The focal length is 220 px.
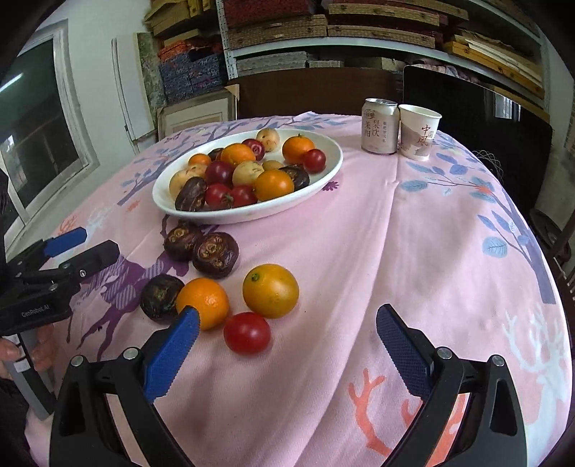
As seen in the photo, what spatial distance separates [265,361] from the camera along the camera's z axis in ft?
0.413

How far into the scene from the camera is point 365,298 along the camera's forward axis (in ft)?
0.489

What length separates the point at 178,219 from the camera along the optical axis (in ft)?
0.789

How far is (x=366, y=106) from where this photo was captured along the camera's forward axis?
286 mm

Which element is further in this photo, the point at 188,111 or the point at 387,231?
the point at 188,111

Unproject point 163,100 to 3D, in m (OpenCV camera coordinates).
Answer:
(-0.920, -1.058, 1.169)

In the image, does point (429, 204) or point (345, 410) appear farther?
point (429, 204)

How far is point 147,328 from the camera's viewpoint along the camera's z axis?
147 millimetres

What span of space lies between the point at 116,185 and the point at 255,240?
41.3cm

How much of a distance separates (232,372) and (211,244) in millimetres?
104

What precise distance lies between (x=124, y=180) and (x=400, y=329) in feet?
1.807

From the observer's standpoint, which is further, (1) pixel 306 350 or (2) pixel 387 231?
(2) pixel 387 231

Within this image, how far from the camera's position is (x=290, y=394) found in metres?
0.108

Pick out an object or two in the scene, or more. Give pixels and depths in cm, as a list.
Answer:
- orange (205, 300): 13.3 cm

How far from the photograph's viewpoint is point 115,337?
0.140 metres

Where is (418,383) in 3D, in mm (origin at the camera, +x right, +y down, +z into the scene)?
(49, 53, 61)

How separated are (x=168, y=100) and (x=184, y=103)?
30.1cm

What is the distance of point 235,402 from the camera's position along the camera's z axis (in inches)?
4.20
